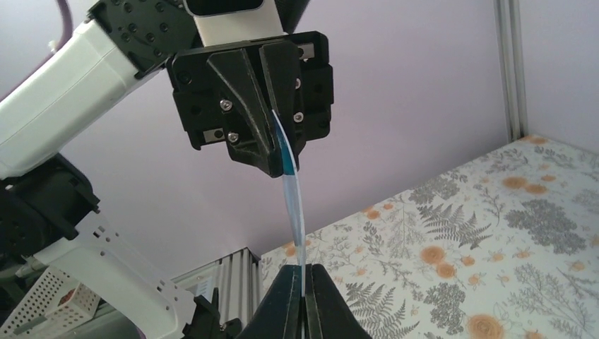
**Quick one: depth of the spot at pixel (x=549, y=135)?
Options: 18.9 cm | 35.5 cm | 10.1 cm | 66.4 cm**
66.4 cm

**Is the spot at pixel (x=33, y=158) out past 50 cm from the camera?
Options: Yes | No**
No

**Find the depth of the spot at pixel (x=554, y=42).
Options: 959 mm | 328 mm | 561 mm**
561 mm

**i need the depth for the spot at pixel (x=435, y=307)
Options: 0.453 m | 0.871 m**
0.453 m

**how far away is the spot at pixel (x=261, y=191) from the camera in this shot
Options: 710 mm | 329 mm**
710 mm

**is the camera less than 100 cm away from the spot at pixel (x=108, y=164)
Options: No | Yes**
Yes

